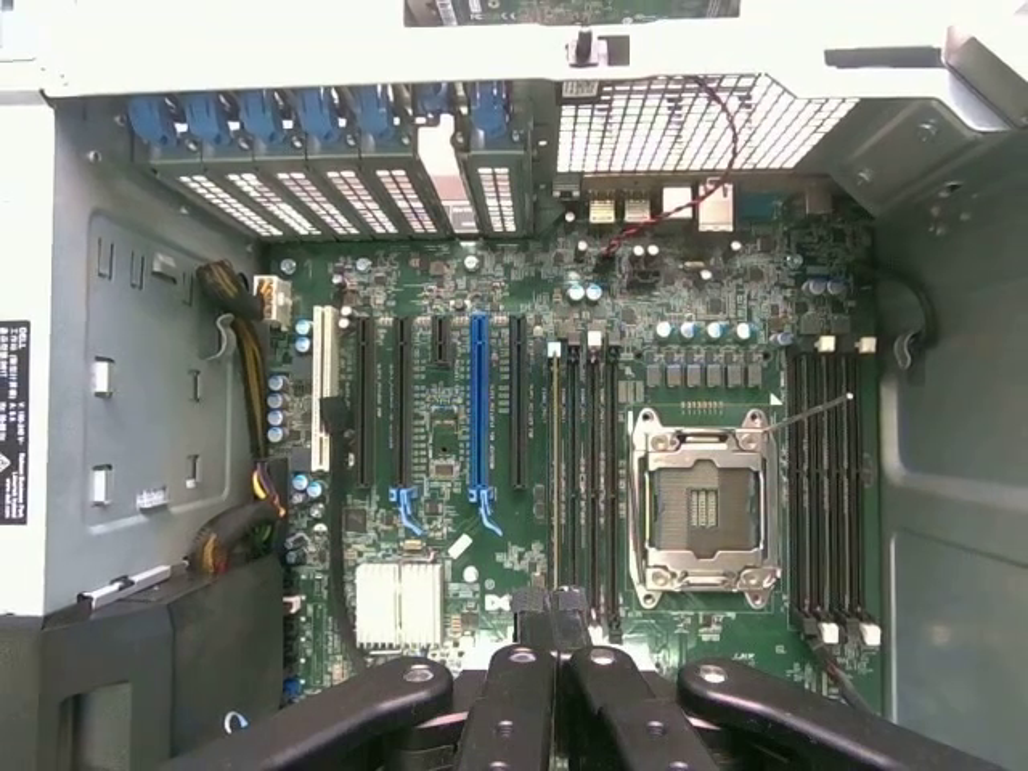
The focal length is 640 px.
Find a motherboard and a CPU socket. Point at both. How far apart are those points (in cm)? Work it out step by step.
Motherboard: pixel (569, 405), depth ~ 33.2 cm
CPU socket: pixel (701, 482), depth ~ 32.6 cm
Offset in the image plane ~ 7.8 cm
Depth offset = 33.2 - 32.6 = 0.6 cm
Straight-line distance = sqrt(offset in the image plane**2 + depth offset**2) = sqrt(7.8**2 + 0.6**2) = 7.8 cm
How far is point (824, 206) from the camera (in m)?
0.308
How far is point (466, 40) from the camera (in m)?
0.190
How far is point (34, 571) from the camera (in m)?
0.195
